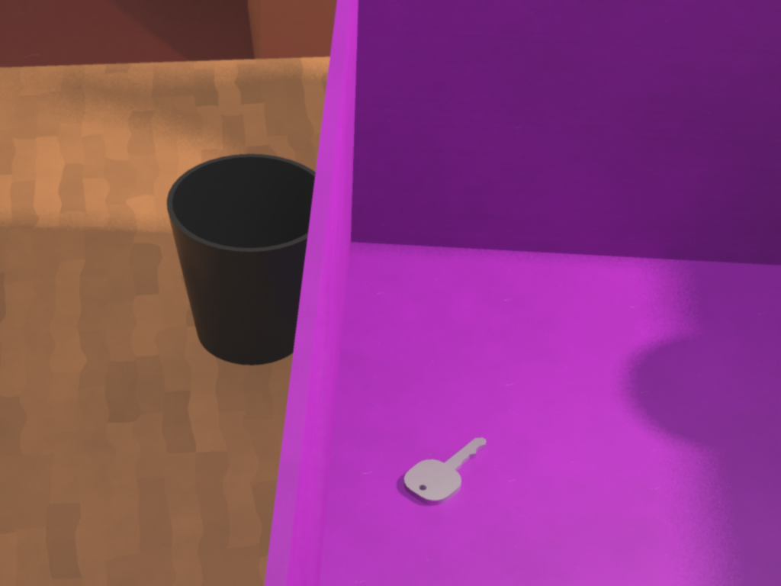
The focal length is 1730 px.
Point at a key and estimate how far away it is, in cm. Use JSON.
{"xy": [439, 475], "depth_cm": 89.2}
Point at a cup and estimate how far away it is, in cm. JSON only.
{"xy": [243, 281], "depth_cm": 91.4}
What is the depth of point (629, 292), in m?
1.022
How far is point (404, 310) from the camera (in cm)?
100.1
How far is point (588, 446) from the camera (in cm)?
91.8
